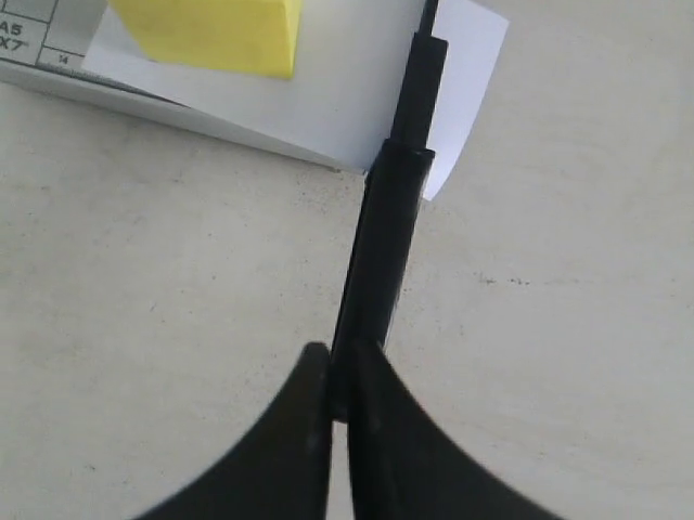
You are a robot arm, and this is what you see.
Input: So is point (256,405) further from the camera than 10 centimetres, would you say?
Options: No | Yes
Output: Yes
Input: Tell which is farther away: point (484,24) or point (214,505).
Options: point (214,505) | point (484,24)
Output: point (484,24)
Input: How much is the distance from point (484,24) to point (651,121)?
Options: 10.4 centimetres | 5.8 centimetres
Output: 10.4 centimetres
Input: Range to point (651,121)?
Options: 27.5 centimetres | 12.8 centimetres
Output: 27.5 centimetres
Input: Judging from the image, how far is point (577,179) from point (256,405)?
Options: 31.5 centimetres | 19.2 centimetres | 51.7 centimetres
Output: 19.2 centimetres
